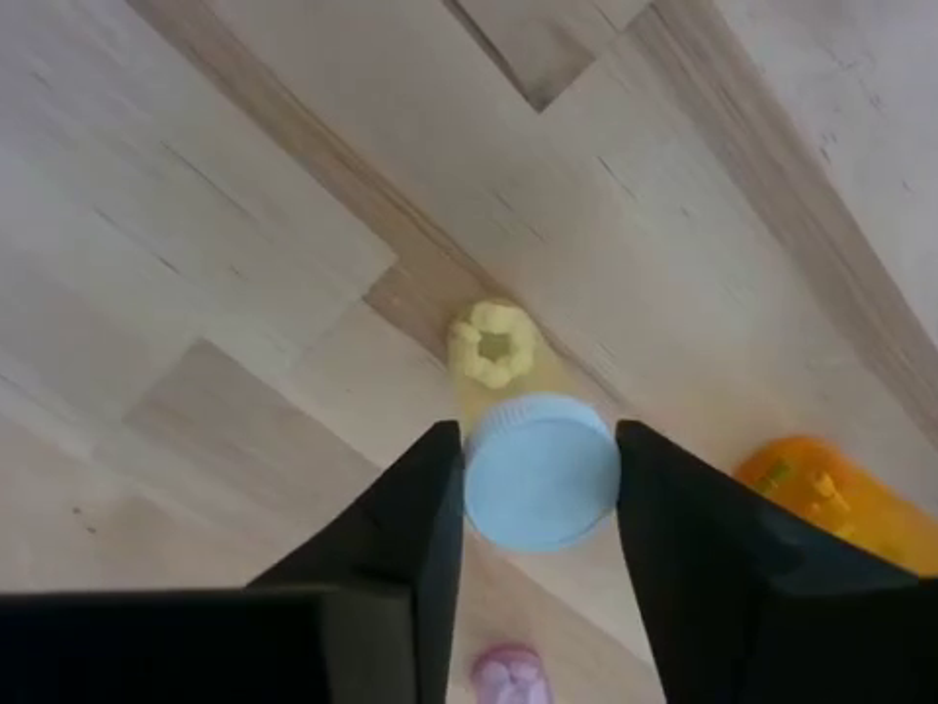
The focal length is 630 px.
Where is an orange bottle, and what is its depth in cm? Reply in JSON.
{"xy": [798, 470], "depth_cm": 17.2}
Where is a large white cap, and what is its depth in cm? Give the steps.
Pixel: (542, 448)
Edge pixels: (542, 394), (542, 550)
Apparent span = 550 - 394 = 156 px
Real span: about 2.5 cm
Depth = focal length * real span / apparent span = 630 * 2.5 / 156 = 10.1 cm
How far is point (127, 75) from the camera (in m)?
0.121
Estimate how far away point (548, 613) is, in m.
0.187
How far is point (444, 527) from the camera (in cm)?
7.6
